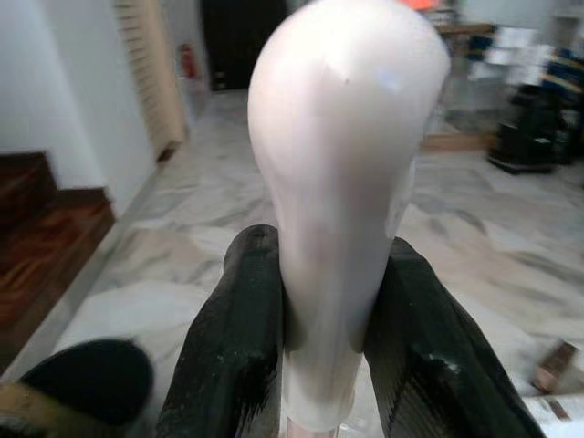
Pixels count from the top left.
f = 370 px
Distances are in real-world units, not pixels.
Length of the straight line joining point (360, 310) and point (49, 405)?
Answer:
about 92.4 cm
Guess how far point (412, 300) is from the lens.
Answer:
about 6.4 cm
Find the distance between the broom handle at (343, 210) and the camera.
Answer:
about 5.8 cm
From where this photo was taken, how far away is point (442, 288)?
Answer:
about 6.7 cm
What's the depth of point (360, 310) in this frame?
Answer:
about 7.2 cm
What is the distance between the camera and point (49, 405)?
Answer:
about 75.3 cm
what's the real distance point (442, 288) to point (55, 418)
Answer:
about 94.2 cm
Is point (91, 371) less than 54 cm away from where the picture was taken?
Answer:
no
